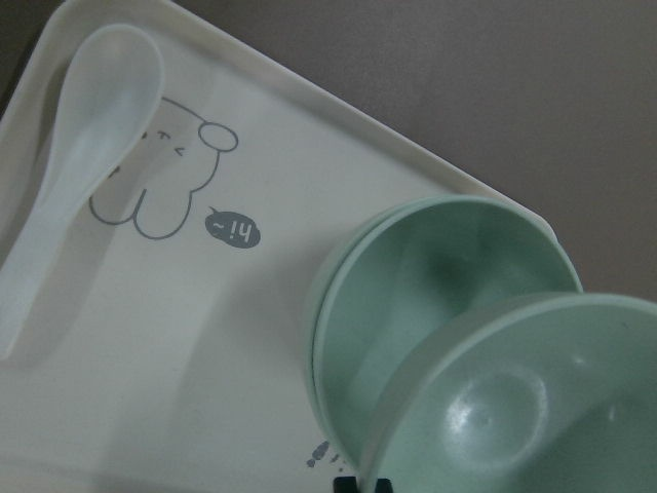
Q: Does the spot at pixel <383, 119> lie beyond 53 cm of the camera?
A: Nope
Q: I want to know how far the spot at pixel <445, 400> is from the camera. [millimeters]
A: 199 mm
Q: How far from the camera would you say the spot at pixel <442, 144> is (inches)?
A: 11.2 in
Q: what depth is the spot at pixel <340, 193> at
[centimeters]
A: 25.9 cm
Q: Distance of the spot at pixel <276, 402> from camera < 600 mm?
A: Yep
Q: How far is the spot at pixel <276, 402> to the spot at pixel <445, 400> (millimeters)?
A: 96 mm
